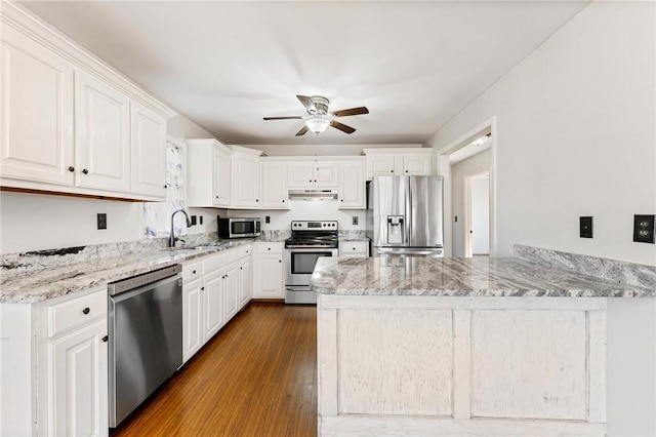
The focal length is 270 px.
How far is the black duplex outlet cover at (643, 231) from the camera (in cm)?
127.2
